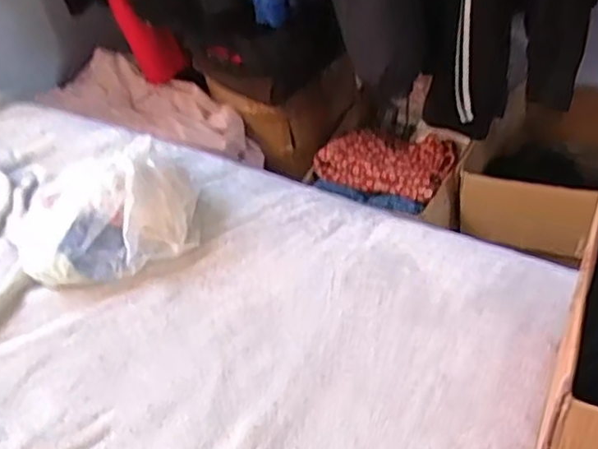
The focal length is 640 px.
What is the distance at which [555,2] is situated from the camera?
1.28 m

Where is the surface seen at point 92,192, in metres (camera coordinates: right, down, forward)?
(-0.272, -0.037, 0.911)

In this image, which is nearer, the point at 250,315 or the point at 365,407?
the point at 365,407

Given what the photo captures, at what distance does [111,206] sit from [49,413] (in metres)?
0.29

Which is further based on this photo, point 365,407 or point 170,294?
point 170,294

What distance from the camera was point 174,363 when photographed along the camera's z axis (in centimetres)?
81.3

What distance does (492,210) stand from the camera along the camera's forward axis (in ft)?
4.19

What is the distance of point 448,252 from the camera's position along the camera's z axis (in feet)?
2.90

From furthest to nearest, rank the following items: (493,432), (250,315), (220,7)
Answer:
(220,7) → (250,315) → (493,432)

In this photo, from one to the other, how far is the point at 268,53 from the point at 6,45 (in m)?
0.61

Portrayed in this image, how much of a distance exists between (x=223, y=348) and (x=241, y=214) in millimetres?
240

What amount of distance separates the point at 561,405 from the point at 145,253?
0.62 meters

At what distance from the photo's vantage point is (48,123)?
3.965 ft

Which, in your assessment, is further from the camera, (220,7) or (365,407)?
(220,7)

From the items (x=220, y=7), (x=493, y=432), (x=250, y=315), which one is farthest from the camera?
(x=220, y=7)

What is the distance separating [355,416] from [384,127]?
41.40 inches

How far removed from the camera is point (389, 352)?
2.571 feet

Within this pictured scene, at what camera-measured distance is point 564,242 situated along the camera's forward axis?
1245 millimetres

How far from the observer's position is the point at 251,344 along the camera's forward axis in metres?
0.81

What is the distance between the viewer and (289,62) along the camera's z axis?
4.321ft

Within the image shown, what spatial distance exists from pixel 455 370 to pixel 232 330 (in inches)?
11.52

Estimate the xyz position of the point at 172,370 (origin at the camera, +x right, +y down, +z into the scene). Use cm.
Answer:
(-15.6, 18.4, 80.5)

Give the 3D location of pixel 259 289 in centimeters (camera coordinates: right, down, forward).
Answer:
(-5.2, 9.2, 88.4)
